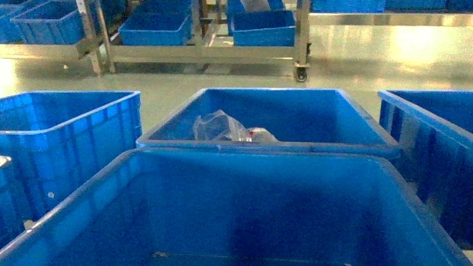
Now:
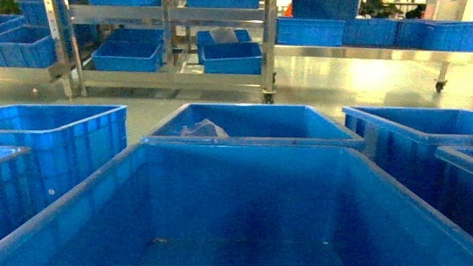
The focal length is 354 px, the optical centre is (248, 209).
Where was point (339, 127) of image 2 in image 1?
[371, 124]
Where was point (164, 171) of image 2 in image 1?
[162, 180]
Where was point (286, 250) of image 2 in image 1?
out of view
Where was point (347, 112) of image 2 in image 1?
[384, 97]
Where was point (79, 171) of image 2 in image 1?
[82, 170]
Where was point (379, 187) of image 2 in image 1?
[411, 223]
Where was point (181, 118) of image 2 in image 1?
[195, 107]
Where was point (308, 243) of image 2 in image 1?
[326, 264]
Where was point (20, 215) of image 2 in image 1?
[4, 232]
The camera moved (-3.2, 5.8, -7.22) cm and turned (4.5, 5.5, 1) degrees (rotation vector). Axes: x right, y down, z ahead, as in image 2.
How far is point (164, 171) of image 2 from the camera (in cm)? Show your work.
Match in image 1: (162, 180)
Lens distortion: small
Corrected for the turn = (162, 180) rotated by (-4.5, -5.5, -1) degrees = (125, 209)
Disparity in x = 125 − 164 = -39 px
Pixels from centre = 125 − 248 = -123 px
Depth = (focal length × move right − pixels from centre × move ahead) / disparity = (354 × (-3.2) − (-123) × (-7.22)) / (-39) = (-1132.8 − 888.06) / (-39) = -2020.86 / (-39) = 51.8 cm
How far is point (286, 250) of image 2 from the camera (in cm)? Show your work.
Match in image 1: out of view, so can't triangulate
Depth ≈ 53.1 cm
